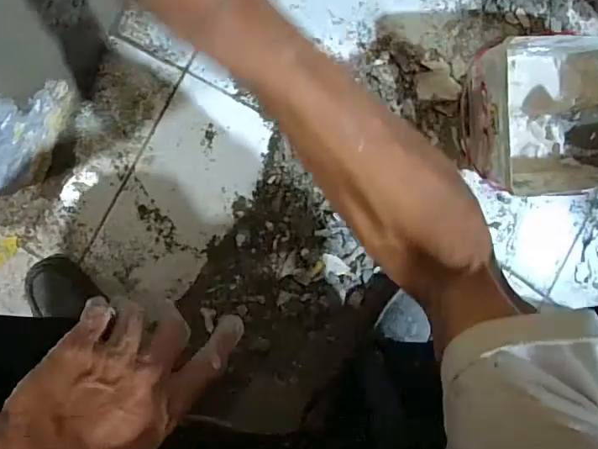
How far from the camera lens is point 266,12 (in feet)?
0.876

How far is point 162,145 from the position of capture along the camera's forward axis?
601 millimetres

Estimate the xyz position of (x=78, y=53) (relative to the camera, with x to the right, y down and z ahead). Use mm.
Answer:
(-259, -206, 557)

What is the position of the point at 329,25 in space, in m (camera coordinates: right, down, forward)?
(0.047, -0.233, 0.597)

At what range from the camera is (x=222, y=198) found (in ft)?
2.029

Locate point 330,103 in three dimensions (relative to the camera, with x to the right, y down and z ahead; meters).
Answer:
(0.019, -0.066, 0.289)

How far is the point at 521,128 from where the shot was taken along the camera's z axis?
1.999 feet

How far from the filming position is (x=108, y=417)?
245mm

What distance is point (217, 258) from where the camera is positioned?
2.105ft

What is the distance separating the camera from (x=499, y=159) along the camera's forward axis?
54.8cm

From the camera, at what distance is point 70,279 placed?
23.75 inches

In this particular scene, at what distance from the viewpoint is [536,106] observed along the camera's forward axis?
25.12 inches
